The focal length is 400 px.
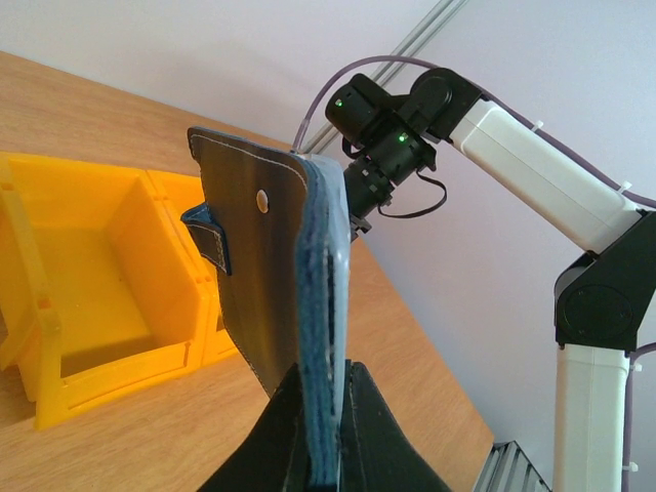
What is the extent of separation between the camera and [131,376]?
0.924ft

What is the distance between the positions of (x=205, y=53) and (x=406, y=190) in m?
0.45

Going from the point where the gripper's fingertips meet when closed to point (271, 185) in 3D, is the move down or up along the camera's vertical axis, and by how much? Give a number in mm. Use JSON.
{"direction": "up", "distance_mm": 50}

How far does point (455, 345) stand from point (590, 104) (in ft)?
1.59

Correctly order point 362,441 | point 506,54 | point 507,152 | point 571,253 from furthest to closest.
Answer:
point 506,54 > point 571,253 > point 507,152 > point 362,441

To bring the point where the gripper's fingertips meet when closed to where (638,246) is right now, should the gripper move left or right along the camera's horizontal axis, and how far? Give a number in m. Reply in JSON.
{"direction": "right", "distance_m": 0.261}

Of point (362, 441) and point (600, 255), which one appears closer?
point (362, 441)

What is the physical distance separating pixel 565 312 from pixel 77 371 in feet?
1.34

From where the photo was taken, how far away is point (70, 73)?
507mm

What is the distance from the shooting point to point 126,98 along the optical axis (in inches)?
22.00

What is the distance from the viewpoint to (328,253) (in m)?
0.07

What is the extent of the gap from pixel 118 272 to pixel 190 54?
1.218ft

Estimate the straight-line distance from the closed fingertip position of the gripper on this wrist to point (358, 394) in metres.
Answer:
0.02

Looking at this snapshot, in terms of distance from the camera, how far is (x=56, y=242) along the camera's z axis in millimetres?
343

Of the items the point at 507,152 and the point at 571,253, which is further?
the point at 571,253

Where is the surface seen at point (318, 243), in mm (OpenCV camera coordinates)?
(-1, 0, 68)

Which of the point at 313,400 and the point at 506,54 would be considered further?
the point at 506,54

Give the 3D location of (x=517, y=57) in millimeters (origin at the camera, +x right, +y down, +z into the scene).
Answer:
(349, -336, 722)

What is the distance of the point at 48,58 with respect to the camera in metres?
0.48

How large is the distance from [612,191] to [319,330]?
38.8 cm

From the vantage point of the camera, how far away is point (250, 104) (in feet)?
2.40

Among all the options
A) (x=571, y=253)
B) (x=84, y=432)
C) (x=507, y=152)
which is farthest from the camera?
(x=571, y=253)

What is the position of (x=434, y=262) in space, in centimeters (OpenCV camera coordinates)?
(21.7, 4.0, 79.7)

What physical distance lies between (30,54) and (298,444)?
1.934ft

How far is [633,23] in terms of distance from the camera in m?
0.64

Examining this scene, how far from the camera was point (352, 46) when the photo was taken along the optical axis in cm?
74.8

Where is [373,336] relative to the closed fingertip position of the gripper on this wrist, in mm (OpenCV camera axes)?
(75, 111, 526)
